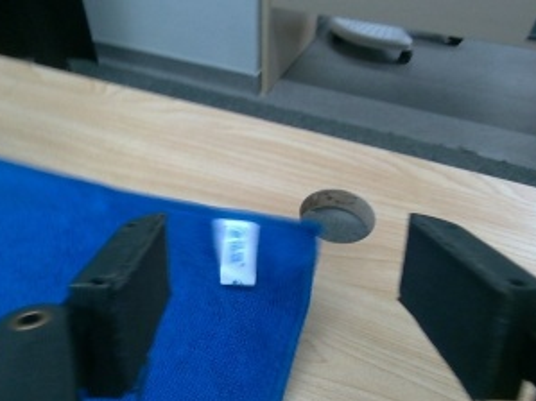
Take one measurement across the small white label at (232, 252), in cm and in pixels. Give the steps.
Real span ≈ 2.4 cm
Edges: (216, 252), (257, 252)
Span in pixels = 257 - 216 = 41 px
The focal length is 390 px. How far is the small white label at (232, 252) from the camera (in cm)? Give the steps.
Depth = focal length · real span / span in pixels = 390 · 2.4 / 41 = 22.8 cm
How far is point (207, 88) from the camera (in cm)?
153.2
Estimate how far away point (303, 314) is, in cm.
20.8
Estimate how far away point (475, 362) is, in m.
0.07
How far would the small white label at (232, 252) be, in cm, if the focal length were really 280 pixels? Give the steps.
Depth = focal length · real span / span in pixels = 280 · 2.4 / 41 = 16.4 cm
